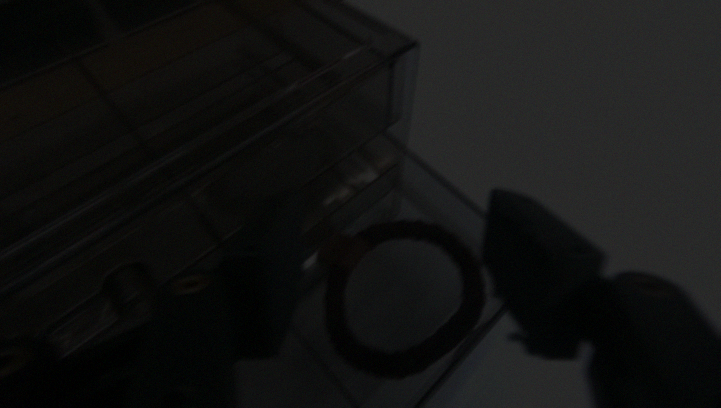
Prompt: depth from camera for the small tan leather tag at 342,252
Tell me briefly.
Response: 14.0 cm from the camera.

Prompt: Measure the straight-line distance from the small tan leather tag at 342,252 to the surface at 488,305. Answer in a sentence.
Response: I'd say 8.0 cm.

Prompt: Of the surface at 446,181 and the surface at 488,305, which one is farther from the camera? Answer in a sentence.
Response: It would be the surface at 446,181.

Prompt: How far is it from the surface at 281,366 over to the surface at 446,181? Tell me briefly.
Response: Straight line: 13.1 cm.

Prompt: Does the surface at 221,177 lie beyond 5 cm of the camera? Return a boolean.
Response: true

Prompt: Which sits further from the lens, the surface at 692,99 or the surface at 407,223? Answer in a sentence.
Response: The surface at 692,99 sits farther back.

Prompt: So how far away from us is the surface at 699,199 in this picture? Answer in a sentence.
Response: It's 20.4 cm away.

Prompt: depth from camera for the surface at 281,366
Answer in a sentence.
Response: It's about 16.1 cm away.

